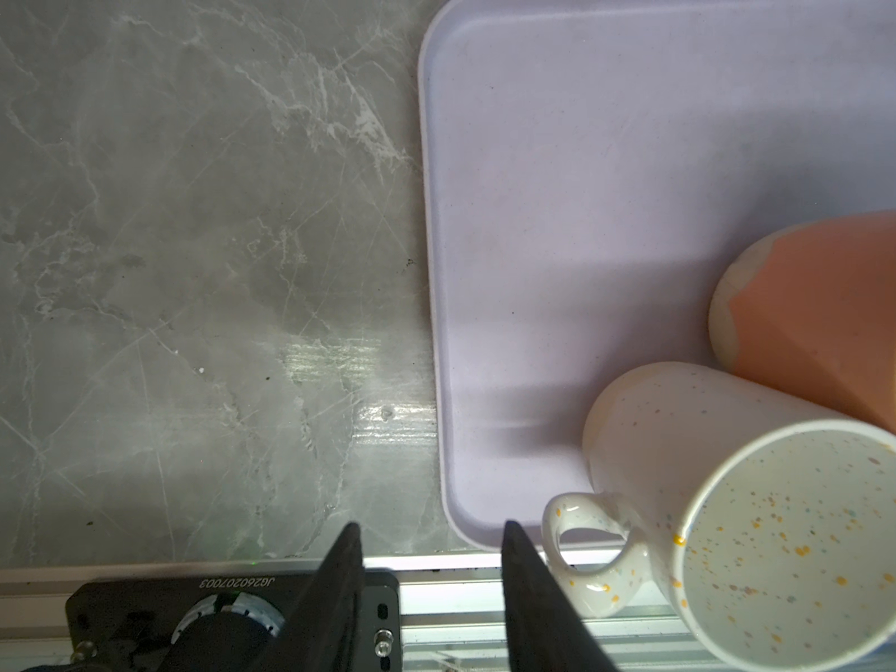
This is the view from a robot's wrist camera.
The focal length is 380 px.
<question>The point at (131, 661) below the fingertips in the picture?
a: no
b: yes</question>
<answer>b</answer>
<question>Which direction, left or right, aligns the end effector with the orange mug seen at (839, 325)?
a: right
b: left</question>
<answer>a</answer>
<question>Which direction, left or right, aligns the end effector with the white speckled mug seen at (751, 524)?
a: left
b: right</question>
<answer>b</answer>
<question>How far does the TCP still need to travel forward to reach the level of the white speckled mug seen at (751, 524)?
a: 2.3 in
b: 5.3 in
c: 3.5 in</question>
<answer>a</answer>
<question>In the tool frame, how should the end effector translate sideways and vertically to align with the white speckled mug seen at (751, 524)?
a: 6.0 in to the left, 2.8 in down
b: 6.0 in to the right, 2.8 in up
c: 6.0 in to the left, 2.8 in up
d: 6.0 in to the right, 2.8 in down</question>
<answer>d</answer>
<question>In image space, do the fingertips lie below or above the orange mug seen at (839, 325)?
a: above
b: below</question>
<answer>b</answer>
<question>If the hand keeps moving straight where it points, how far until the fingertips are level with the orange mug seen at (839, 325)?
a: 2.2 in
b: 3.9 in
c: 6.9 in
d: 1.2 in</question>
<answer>a</answer>
